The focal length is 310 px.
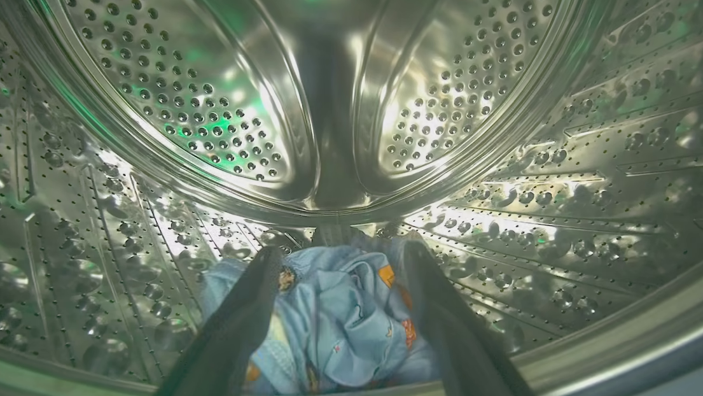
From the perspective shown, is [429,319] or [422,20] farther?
[422,20]

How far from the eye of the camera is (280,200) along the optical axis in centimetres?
37.6

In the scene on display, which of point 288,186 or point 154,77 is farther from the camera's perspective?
point 288,186

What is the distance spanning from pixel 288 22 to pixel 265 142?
0.391ft

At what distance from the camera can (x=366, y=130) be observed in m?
0.346

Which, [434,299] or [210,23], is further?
[210,23]

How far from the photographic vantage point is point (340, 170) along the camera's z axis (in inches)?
14.71

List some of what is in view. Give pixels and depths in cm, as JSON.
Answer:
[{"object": "light blue garment", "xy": [338, 319], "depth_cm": 18.2}]

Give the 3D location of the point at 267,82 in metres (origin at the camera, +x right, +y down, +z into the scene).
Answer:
(-0.081, -0.111, 0.308)

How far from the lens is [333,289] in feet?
0.627

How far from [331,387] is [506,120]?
1.021 ft

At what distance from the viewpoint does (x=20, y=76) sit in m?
0.240

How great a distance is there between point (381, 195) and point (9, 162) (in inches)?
13.02

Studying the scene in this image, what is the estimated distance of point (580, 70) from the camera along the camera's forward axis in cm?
29.6

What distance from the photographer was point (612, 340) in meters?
0.111

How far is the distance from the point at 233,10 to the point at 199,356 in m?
0.291

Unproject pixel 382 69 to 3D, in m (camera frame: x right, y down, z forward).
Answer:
(0.031, -0.126, 0.314)

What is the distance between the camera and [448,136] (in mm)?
359
